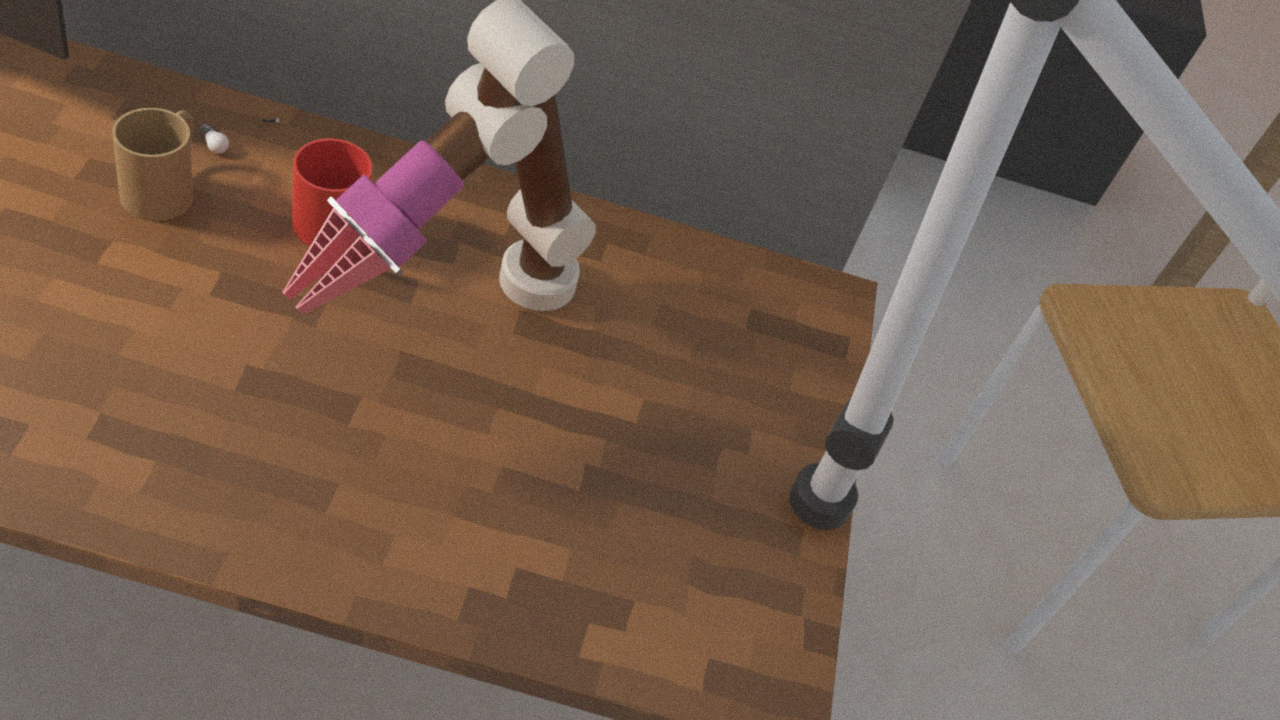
- the bulb at (214,139) vs pixel (487,91) farther: bulb at (214,139)
- depth of the mug at (154,175) (centimetres): 144
- pixel (340,153) distance from viewpoint (centimetres): 152
- distance camera to pixel (89,127) (centimetres): 156
